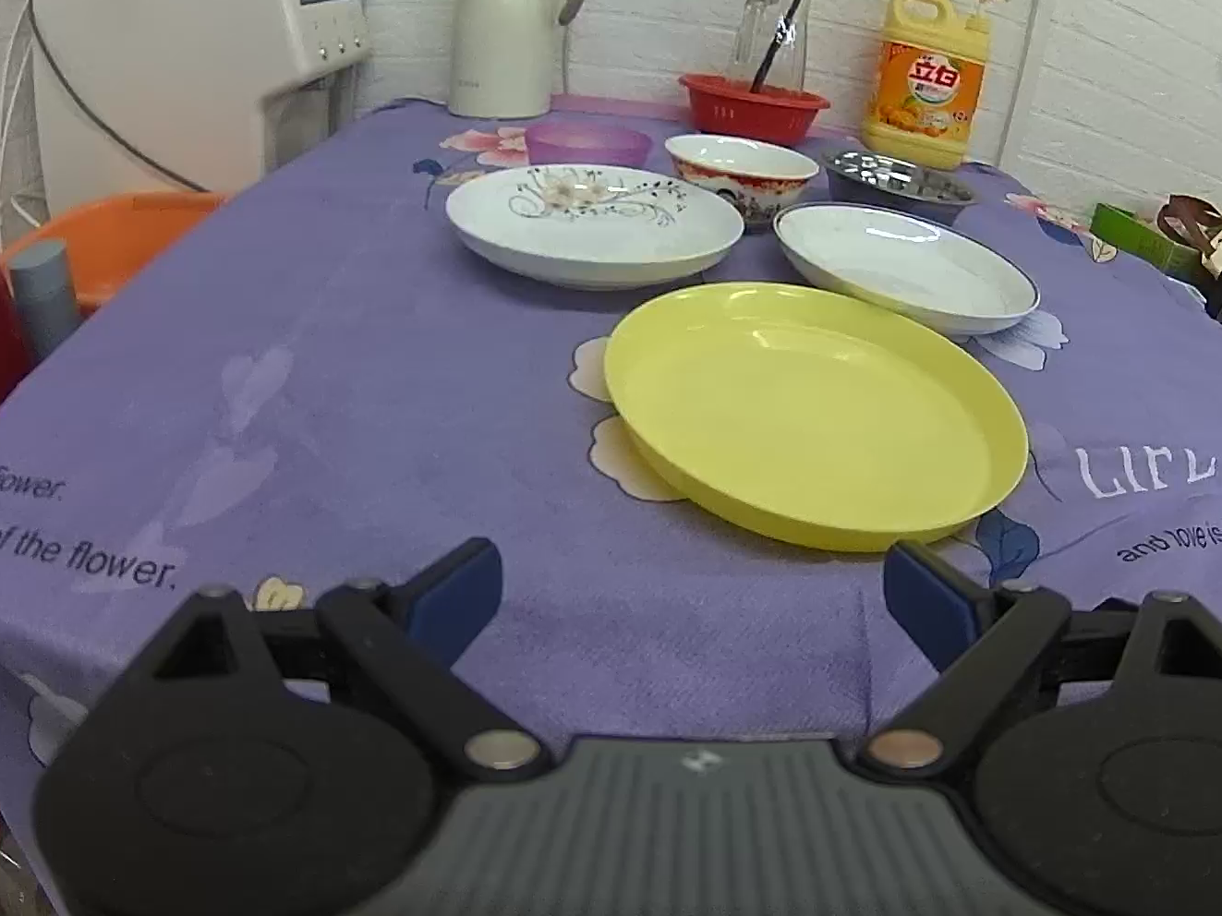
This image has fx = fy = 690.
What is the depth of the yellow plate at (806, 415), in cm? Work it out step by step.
True size ≈ 17.4 cm
Edge pixels: (604, 358), (1020, 477)
Size in the image = sqrt((1020 - 604)^2 + (477 - 358)^2) = 433 px
Distance from the camera = focal length * true size / size in the image = 690 * 17.4 / 433 = 27.7 cm
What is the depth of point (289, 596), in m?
0.170
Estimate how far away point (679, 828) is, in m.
0.049
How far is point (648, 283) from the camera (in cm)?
35.6
